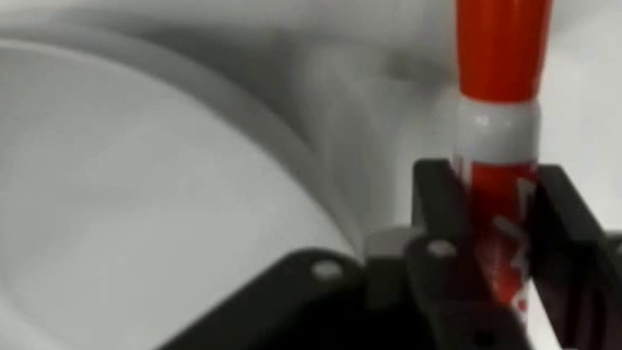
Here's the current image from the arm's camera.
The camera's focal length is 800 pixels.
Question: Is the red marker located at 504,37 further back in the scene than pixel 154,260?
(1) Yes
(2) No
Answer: (2)

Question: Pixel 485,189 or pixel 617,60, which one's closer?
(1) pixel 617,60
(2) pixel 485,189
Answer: (2)

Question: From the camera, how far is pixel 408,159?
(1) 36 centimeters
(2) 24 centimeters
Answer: (2)

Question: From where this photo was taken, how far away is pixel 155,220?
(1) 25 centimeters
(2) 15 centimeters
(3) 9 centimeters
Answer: (1)

